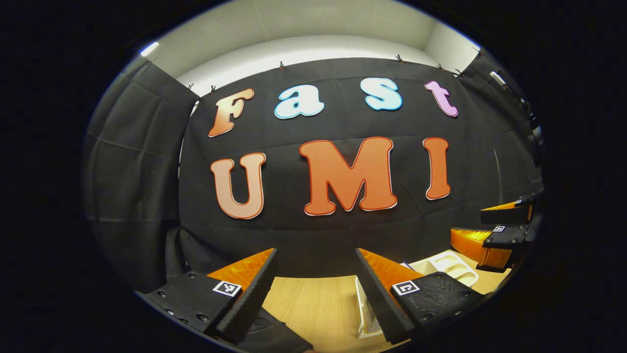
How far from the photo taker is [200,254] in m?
0.686

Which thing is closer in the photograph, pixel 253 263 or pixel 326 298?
pixel 253 263

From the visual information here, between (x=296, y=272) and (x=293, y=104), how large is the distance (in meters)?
0.897

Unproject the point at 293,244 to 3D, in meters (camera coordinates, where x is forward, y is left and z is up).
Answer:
(0.614, 0.083, -0.312)

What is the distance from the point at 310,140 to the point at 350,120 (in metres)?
0.196

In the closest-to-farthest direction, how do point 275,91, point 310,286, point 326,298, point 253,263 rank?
1. point 253,263
2. point 326,298
3. point 310,286
4. point 275,91

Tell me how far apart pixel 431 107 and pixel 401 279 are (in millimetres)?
879

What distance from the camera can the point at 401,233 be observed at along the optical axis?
57.4cm

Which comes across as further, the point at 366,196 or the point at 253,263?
the point at 366,196

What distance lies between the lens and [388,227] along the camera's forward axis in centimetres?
57.7

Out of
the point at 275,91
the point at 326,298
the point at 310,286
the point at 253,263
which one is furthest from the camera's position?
the point at 275,91

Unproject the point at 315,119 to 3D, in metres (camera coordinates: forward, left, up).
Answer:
(0.618, -0.013, 0.291)

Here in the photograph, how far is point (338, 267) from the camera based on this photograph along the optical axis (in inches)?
23.88

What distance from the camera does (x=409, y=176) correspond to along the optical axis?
1.781ft

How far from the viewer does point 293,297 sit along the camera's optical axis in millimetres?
470

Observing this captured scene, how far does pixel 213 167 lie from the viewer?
2.234 feet

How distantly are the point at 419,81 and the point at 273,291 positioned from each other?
1432 millimetres

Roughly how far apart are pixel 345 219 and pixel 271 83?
0.867 m

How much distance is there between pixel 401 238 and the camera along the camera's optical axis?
1.883ft

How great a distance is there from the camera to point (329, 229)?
1.955ft

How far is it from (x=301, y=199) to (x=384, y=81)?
0.760 m

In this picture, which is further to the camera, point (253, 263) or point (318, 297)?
point (318, 297)

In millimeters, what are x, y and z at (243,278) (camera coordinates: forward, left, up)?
(80, 47, -77)
